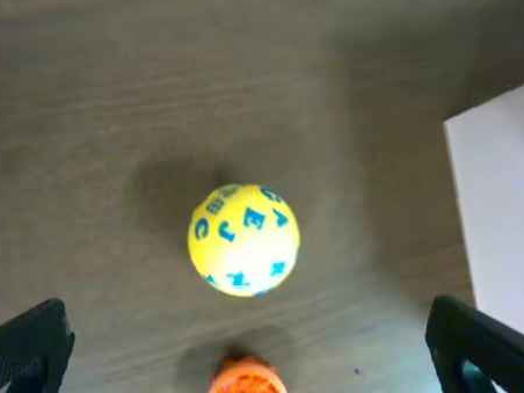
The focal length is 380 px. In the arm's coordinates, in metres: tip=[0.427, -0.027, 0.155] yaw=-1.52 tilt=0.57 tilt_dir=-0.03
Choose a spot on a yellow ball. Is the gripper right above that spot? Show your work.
Yellow ball: pixel (242, 235)
Spot straight below the gripper: (240, 271)
Gap right in the picture ≈ 0.001 m
Gap up in the picture ≈ 0.019 m
Picture right, in the arm's axes = (cos(yaw), sin(yaw)) = (cos(-1.52), sin(-1.52)) = (0.051, -0.999)
Picture up, in the arm's axes = (-sin(yaw), cos(yaw)) = (0.999, 0.051)
Move = gap right × picture right + gap up × picture up = 0.001 × (0.051, -0.999) + 0.019 × (0.999, 0.051) = (0.019, 0.000) m
New position = tip + move = (0.427, -0.027) + (0.019, 0.000) = (0.446, -0.027) m
Distance to move = √(0.019² + 0.000²) = 0.019 m
Lined up (within 0.02 m)? 0.019 < 0.02, so yes
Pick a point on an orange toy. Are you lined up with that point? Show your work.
Orange toy: pixel (247, 376)
Spot straight below the gripper: (240, 271)
Gap right in the picture ≈ 0.007 m
Gap up in the picture ≈ -0.067 m
Picture right, in the arm's axes = (cos(yaw), sin(yaw)) = (cos(-1.52), sin(-1.52)) = (0.051, -0.999)
Picture up, in the arm's axes = (-sin(yaw), cos(yaw)) = (0.999, 0.051)
Move = gap right × picture right + gap up × picture up = 0.007 × (0.051, -0.999) + (-0.067) × (0.999, 0.051) = (-0.067, -0.010) m
New position = tip + move = (0.427, -0.027) + (-0.067, -0.010) = (0.360, -0.037) m
Distance to move = √((-0.067)² + (-0.010)²) = 0.068 m
Lined up (within 0.02 m)? 0.068 ≥ 0.02, so no
